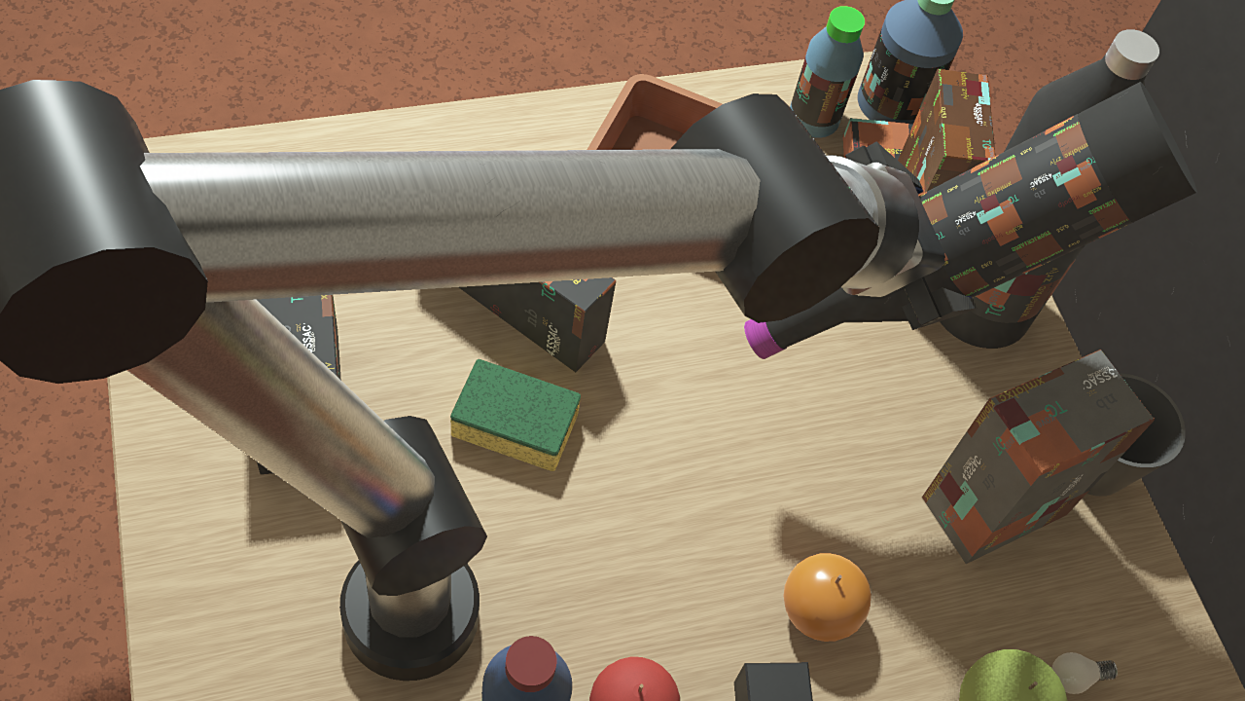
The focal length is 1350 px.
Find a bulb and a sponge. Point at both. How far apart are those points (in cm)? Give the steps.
Bulb: pixel (1082, 672), depth ≈ 96.2 cm
Sponge: pixel (515, 415), depth ≈ 101.7 cm
Difference in the image plane ≈ 44.6 cm
Depth difference = 101.7 − 96.2 = 5.5 cm
Total distance = √(difference in the image plane² + depth difference²) = √(44.6² + 5.5²) = 44.9 cm
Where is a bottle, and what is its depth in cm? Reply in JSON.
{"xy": [1024, 210], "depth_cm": 83.3}
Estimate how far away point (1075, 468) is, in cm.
93.4
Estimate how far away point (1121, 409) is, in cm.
92.7
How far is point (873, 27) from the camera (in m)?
2.247
